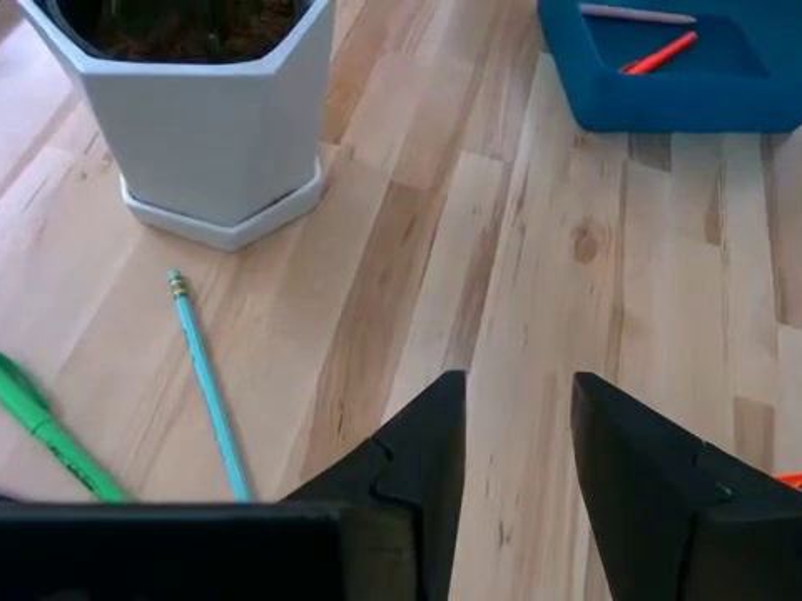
Query: Camera's-eye view: which sideways move, right or left, would carry the gripper clear of the pale blue pen seen at column 201, row 361?
A) left
B) right
Result: B
Query: Is there more horizontal room between the pale blue pen seen at column 201, row 361 and the right edge of the photo than between it and the left edge?
A) no
B) yes
Result: B
